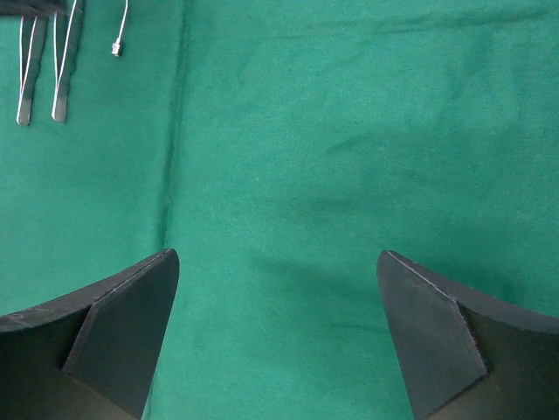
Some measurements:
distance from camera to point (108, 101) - 10.5 inches
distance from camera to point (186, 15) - 9.7 inches
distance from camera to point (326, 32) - 8.5 inches
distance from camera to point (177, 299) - 9.9 inches
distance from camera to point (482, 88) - 7.5 inches
